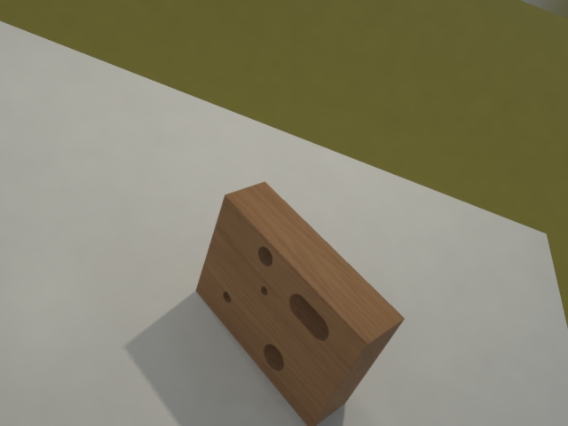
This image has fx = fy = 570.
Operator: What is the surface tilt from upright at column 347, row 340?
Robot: 0 deg.
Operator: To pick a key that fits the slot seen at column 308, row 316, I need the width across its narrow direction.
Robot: 0.020 meters.
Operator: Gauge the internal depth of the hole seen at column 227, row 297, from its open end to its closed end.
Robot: 0.006 meters.
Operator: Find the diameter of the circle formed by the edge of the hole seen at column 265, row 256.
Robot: 0.015 meters.
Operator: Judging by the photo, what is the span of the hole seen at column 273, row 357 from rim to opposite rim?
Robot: 0.022 meters.
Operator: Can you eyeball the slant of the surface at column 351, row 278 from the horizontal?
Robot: 0 deg.
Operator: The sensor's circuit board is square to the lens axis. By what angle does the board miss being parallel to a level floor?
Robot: 51 deg.
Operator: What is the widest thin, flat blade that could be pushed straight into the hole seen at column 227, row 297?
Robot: 0.010 meters.
